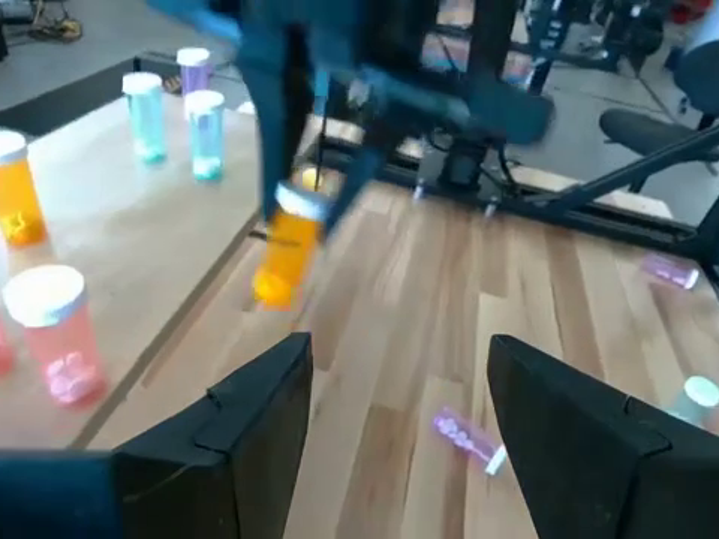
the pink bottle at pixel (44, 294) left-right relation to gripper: Left.
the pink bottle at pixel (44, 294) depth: 18.3 cm.
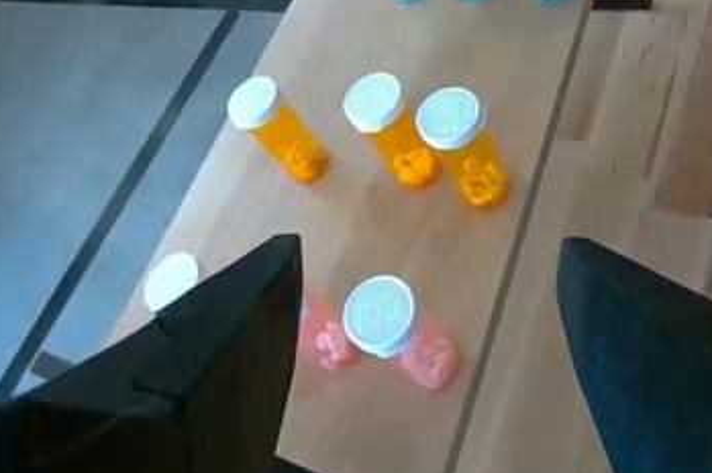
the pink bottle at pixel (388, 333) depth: 22.5 cm.
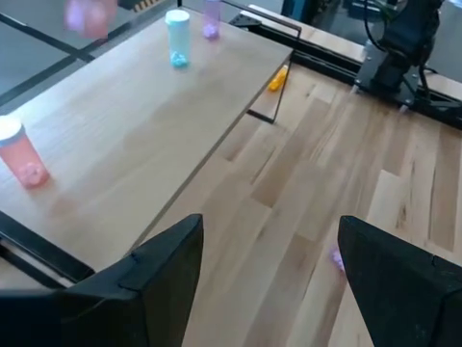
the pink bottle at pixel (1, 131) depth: 22.8 cm.
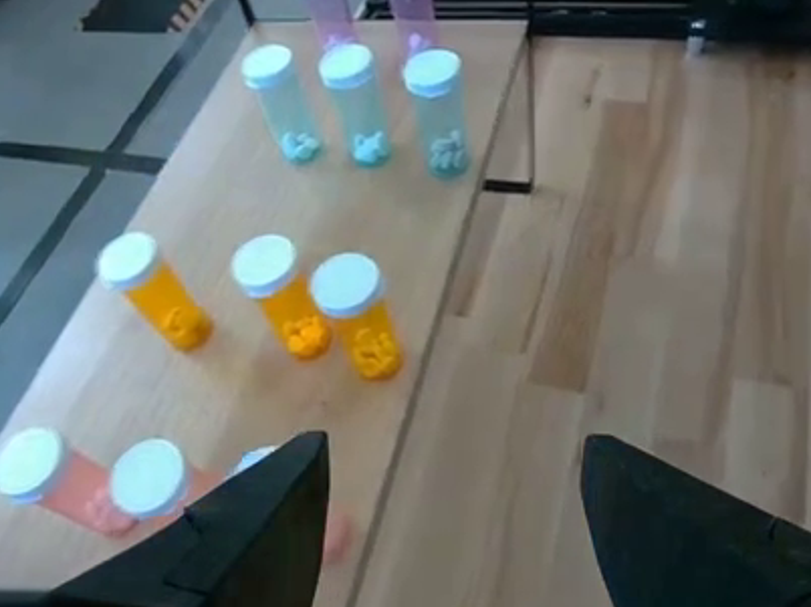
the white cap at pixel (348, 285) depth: 25.0 cm.
